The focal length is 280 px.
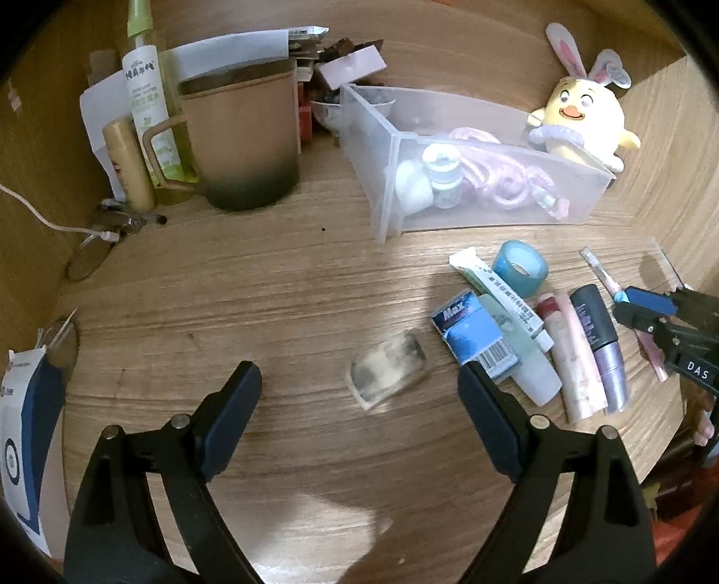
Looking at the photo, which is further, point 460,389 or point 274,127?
point 274,127

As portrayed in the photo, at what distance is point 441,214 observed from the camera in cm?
18.5

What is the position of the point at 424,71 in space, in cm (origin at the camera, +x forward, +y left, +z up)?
(29.6, -9.5, 31.7)

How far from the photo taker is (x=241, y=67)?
11.6cm

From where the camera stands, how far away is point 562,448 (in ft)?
0.169

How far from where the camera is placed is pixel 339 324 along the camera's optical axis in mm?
146

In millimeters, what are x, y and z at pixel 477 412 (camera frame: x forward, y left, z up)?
(88, -44, -45)

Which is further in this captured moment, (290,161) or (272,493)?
(290,161)

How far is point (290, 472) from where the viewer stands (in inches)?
3.83

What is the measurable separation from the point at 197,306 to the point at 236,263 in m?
0.039

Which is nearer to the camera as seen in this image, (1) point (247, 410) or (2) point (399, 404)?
(1) point (247, 410)

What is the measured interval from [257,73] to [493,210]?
194 millimetres

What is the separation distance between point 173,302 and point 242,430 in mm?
109

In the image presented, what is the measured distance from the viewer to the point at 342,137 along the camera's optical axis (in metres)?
0.259

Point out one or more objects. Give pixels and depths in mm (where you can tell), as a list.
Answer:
- brown mug [238, 139]: 153 mm
- blue box [476, 337]: 128 mm
- clear plastic bin [386, 148]
- blue tape roll [521, 267]: 170 mm
- white cable [45, 220]
- yellow chick plush [579, 117]

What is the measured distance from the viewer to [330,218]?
20.1 centimetres

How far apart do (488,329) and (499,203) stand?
113 mm

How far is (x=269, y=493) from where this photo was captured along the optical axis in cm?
9.0
